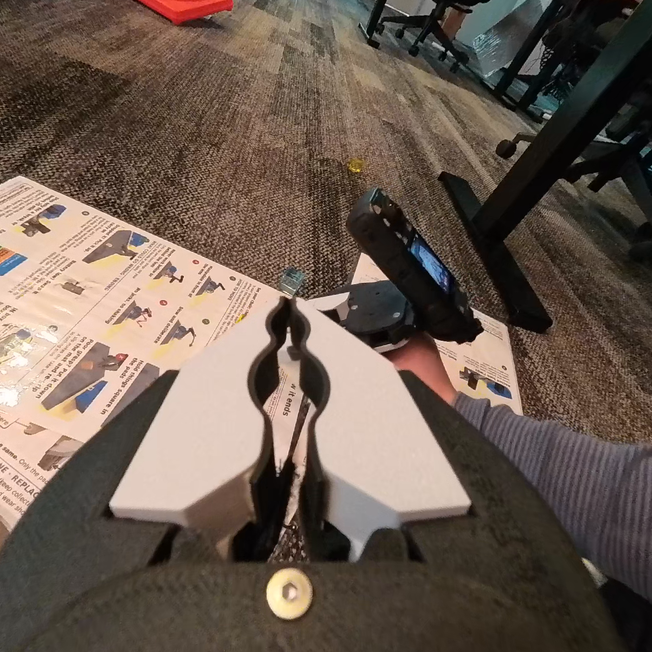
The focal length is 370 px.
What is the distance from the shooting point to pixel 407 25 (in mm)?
2849

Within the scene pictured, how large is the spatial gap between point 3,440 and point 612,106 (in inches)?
36.96

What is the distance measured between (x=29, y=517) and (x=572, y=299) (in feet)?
3.329

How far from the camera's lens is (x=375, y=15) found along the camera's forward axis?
2466mm

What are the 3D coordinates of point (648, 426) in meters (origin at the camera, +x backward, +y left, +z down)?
(-0.652, -0.516, 0.165)

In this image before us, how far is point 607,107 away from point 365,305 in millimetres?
661

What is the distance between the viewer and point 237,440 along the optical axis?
75 millimetres

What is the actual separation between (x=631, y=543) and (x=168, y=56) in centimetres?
122.3

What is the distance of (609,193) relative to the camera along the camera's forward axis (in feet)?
6.238

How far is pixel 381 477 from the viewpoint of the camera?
70 millimetres

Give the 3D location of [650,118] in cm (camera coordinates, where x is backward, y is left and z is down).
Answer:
(-125.5, -97.0, -62.4)

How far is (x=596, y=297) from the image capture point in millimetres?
943

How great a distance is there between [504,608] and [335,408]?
0.147ft

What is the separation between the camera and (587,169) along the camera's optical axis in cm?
133.2

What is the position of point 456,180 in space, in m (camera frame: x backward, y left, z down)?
(-1.060, -0.341, -0.388)

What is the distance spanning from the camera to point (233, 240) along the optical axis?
0.541 meters

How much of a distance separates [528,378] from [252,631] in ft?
2.118

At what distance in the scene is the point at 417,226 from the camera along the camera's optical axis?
32.40 inches

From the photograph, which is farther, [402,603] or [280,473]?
[280,473]
